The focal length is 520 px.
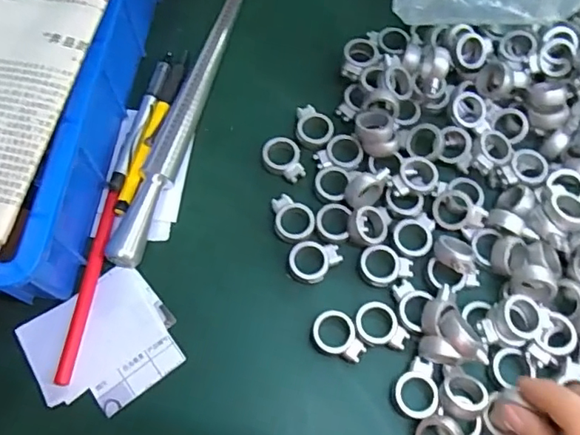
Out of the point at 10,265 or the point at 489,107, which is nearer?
the point at 10,265

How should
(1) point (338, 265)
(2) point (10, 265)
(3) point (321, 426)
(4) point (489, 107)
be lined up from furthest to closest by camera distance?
(4) point (489, 107) > (1) point (338, 265) > (3) point (321, 426) > (2) point (10, 265)

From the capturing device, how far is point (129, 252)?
1.048 feet

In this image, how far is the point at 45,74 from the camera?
10.21 inches

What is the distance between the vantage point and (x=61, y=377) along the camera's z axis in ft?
0.978

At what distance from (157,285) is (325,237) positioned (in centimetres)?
11.2

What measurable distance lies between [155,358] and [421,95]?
0.837ft

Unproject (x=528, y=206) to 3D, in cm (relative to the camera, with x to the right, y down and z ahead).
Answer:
(15.6, -0.8, 33.9)

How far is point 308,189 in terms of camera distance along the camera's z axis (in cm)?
35.8

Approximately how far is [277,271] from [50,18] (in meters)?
0.193

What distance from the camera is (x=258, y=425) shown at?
0.985 ft

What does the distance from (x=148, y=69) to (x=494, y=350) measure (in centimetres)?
30.6

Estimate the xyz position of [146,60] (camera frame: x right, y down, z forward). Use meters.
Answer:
(-0.108, -0.118, 0.387)

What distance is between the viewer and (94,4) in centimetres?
27.3

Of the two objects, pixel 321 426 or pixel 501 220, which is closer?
pixel 321 426

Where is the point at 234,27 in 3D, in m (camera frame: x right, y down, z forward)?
(-0.043, -0.148, 0.402)

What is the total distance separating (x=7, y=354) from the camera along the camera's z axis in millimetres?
307

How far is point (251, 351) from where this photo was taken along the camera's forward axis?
1.033ft

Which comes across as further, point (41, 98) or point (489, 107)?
point (489, 107)

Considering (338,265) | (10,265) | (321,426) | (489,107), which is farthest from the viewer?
(489,107)

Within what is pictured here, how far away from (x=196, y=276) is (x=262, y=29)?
201mm

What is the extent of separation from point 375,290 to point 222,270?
0.326ft

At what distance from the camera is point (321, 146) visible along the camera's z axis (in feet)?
1.198
